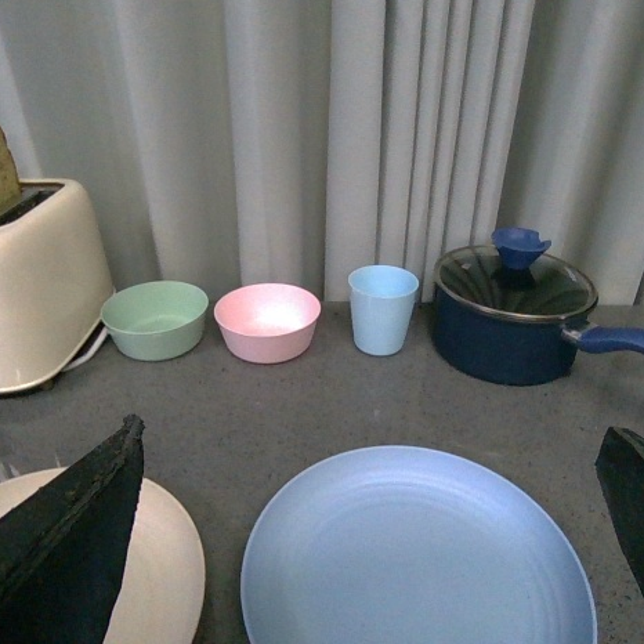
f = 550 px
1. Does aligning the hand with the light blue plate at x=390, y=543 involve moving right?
Yep
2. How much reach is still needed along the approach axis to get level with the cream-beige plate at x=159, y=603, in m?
~0.14 m
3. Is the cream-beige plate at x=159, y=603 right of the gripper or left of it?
Left
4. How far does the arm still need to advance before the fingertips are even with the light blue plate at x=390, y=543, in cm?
~19 cm
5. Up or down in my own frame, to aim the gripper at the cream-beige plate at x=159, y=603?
Down
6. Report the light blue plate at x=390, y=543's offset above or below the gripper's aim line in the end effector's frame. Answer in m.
0.27 m down
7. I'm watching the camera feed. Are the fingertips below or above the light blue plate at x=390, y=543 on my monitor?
Above
